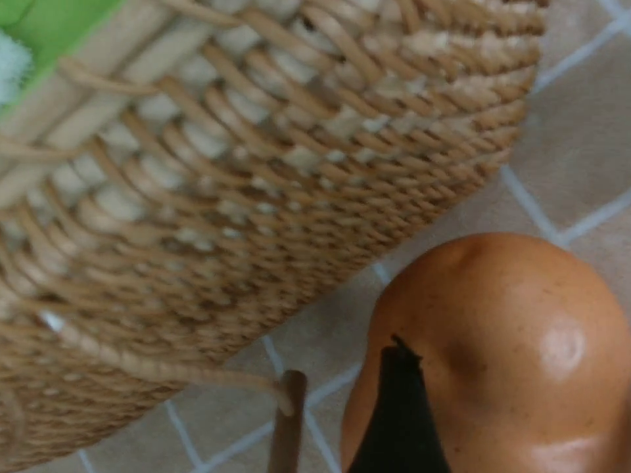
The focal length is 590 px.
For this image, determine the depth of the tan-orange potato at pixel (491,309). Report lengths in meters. 0.108 m
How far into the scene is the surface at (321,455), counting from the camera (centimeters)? 18.5 cm
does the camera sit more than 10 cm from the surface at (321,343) yes
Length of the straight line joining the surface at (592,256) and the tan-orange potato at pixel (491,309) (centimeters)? 6.9 cm
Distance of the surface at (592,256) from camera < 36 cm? yes
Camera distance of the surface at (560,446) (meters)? 0.108 m
